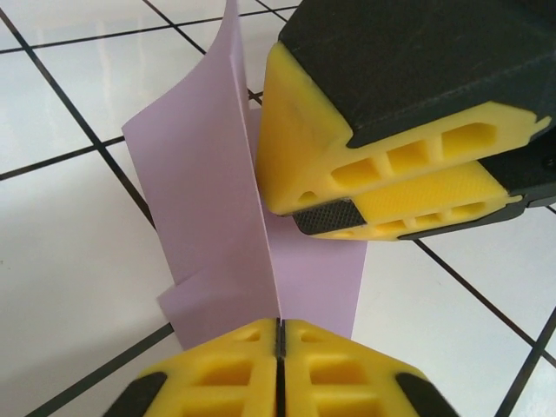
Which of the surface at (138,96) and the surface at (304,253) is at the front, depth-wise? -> The surface at (304,253).
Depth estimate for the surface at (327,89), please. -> 67 mm.
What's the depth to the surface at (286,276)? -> 146 mm.
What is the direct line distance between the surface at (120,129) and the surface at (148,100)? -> 30 mm.
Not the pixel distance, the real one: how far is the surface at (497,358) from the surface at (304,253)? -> 91 mm.
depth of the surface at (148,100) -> 200 mm.
